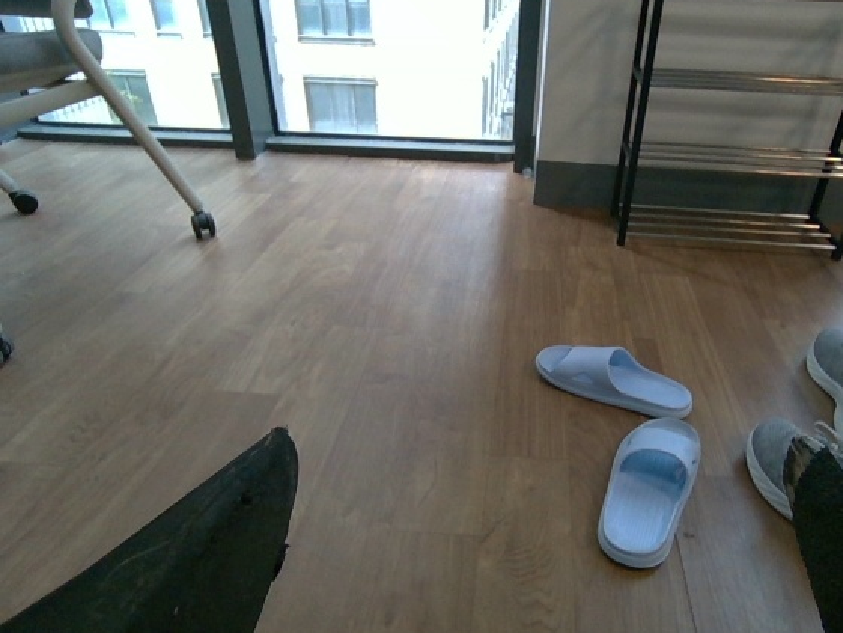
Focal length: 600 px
The physical width of the slipper at x=657, y=458 comes out to 3.5 inches.
Between the slipper at x=657, y=458 and the caster at x=202, y=220, the greater distance from the camera belongs to the caster.
The caster at x=202, y=220 and the slipper at x=657, y=458 are 43.7 inches apart.
